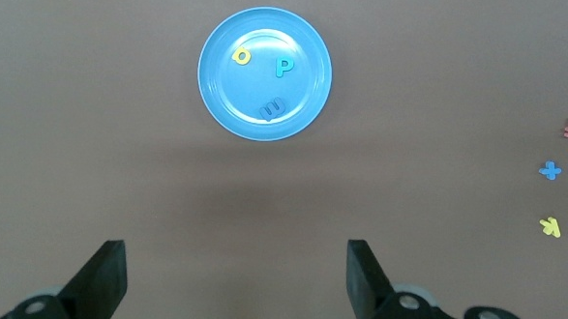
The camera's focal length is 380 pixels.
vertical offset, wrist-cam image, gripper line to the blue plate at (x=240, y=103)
Just 30 millimetres up.
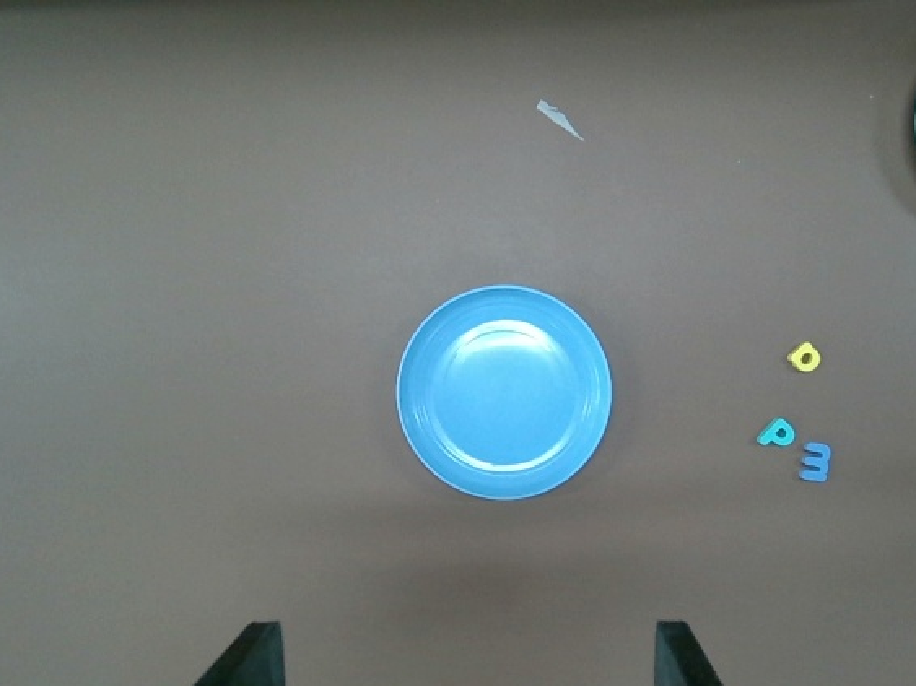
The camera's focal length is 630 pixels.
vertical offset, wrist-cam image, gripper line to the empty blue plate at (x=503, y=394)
Just 27 millimetres up.
